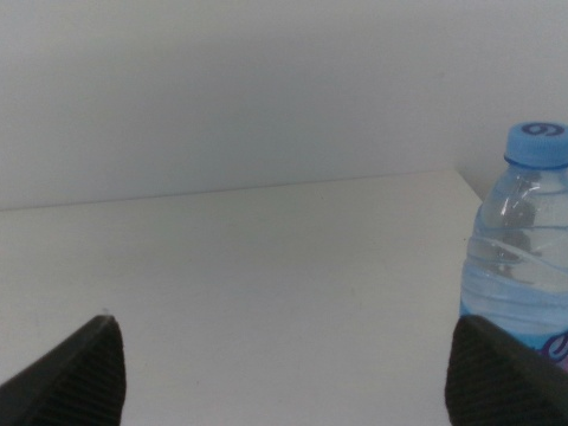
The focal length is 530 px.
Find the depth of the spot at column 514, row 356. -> ~9.7 cm
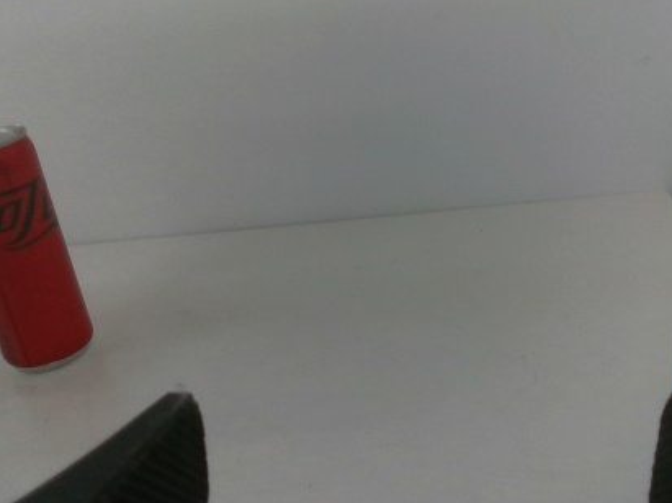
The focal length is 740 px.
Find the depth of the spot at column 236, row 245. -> ~62.9 cm
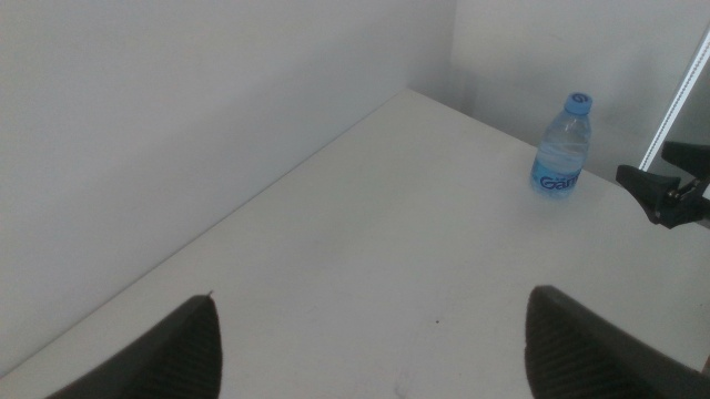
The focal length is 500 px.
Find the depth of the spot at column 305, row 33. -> ~68.9 cm
